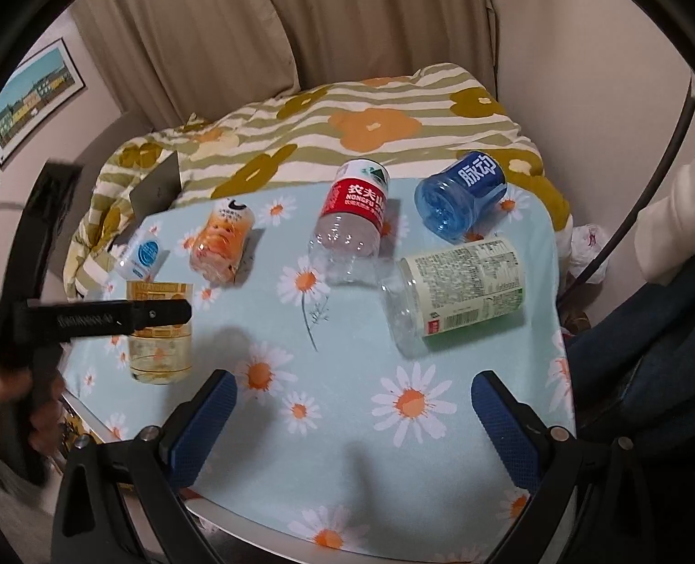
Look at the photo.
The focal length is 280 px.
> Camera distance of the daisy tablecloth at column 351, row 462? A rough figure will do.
The daisy tablecloth at column 351, row 462 sits about 7 in away.
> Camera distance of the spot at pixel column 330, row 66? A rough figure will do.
The spot at pixel column 330, row 66 sits about 45 in away.
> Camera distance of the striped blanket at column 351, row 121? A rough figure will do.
The striped blanket at column 351, row 121 sits about 32 in away.
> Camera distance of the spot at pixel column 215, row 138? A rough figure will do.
The spot at pixel column 215, row 138 sits about 41 in away.
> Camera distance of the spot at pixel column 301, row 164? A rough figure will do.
The spot at pixel column 301, row 164 sits about 28 in away.
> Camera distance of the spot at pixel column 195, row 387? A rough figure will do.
The spot at pixel column 195, row 387 sits about 10 in away.
